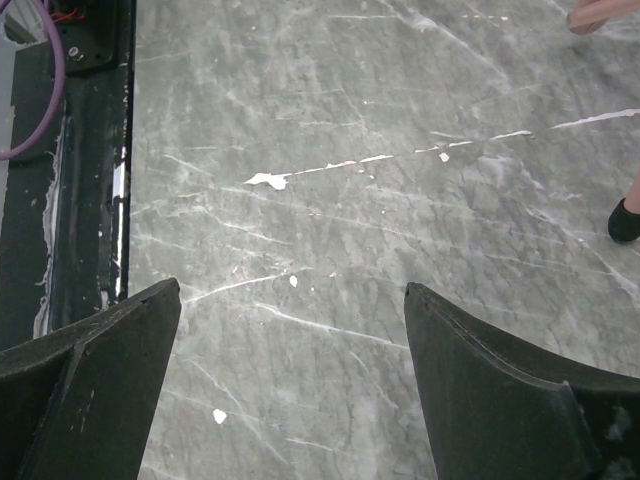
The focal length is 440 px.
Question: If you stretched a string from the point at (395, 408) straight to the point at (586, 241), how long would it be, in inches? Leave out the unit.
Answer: 6.5

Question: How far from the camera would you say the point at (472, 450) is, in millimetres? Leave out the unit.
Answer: 89

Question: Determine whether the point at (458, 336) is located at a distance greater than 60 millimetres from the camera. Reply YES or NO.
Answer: YES

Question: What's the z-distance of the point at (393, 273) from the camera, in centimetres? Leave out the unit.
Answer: 30.4

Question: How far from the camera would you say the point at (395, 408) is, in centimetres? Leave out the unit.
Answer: 28.1

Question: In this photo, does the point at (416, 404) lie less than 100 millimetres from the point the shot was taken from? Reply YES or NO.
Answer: NO

